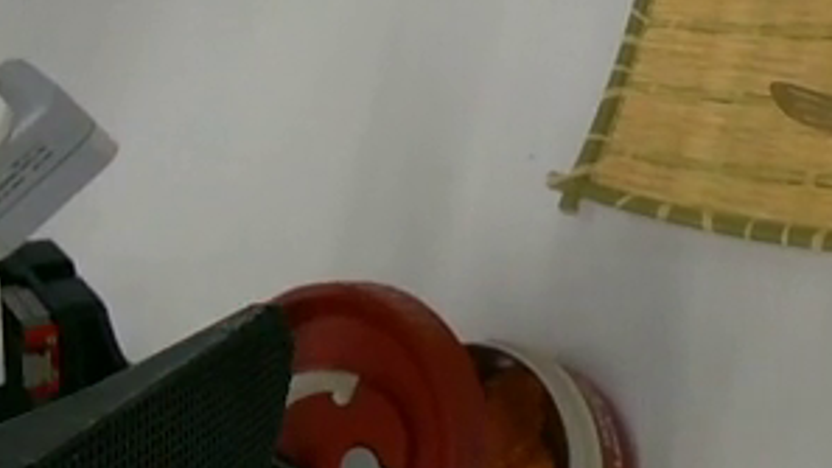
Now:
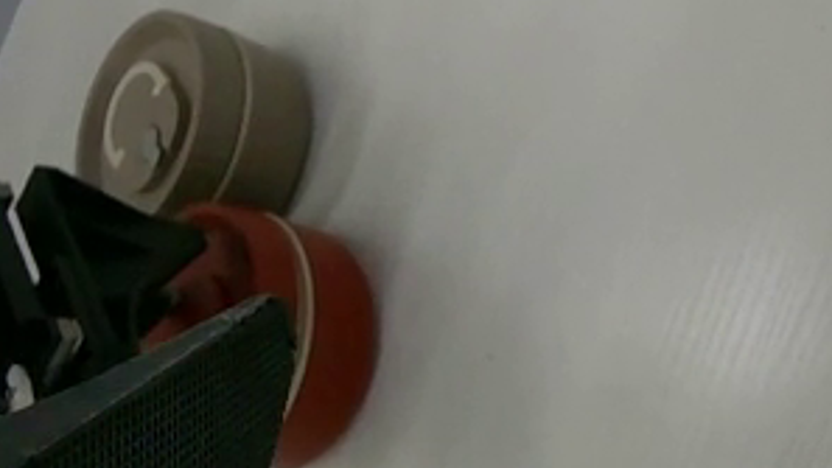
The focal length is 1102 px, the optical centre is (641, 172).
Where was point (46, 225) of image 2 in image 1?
moved
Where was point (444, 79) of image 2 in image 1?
hidden
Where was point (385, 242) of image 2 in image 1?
out of view
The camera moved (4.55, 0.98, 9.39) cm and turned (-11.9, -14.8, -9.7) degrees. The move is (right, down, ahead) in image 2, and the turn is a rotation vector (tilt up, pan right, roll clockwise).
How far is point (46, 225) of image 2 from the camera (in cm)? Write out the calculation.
In image 1: it moved, so can't triangulate
Depth by eye ≈ 38.6 cm
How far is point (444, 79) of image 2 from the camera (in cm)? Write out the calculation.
In image 1: hidden, so can't triangulate
Depth by eye ≈ 50.2 cm
